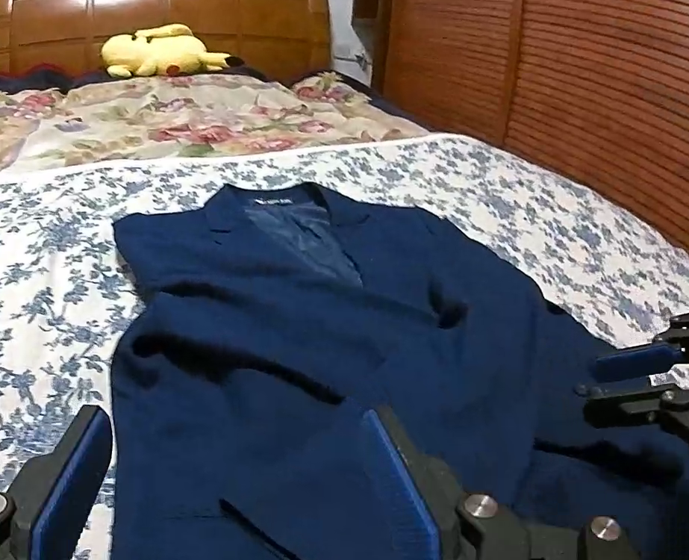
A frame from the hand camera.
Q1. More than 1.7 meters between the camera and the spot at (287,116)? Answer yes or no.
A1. No

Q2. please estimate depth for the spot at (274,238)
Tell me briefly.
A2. About 0.517 meters.

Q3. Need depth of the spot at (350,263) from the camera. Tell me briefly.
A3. 0.499 meters.

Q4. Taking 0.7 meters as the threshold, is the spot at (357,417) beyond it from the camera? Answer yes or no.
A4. No

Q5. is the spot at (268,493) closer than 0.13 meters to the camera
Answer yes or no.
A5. No

